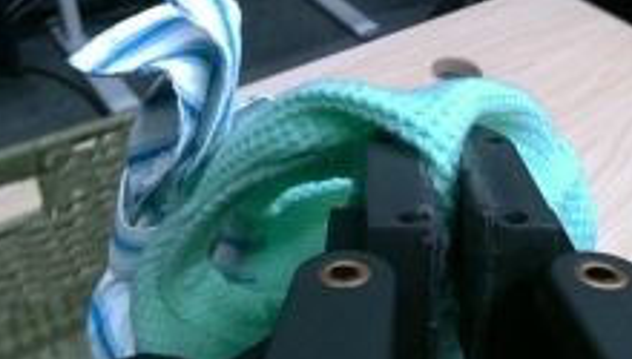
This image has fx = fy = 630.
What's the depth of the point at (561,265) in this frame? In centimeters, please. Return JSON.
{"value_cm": 7}
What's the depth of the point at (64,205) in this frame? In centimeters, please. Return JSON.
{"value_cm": 36}
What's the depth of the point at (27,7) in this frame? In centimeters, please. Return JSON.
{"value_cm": 180}
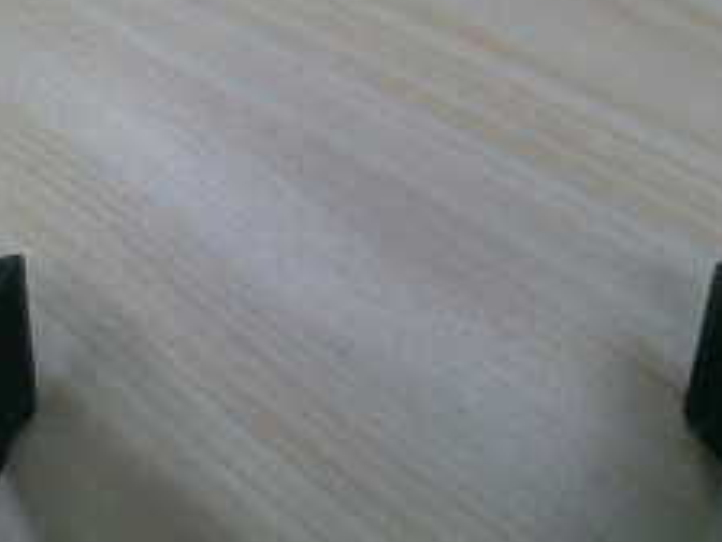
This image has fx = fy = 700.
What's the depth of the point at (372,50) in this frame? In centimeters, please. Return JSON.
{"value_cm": 13}
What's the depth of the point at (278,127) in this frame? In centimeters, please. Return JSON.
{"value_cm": 12}
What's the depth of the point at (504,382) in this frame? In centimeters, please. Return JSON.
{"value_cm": 10}
